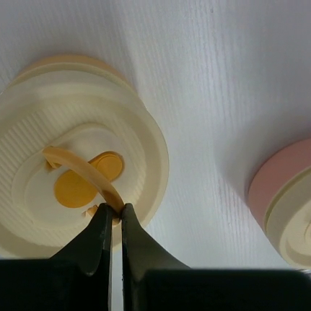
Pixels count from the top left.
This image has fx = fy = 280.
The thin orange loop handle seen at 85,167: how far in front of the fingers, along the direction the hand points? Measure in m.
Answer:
0.013 m.
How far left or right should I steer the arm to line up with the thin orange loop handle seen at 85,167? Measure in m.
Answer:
0.016 m left.
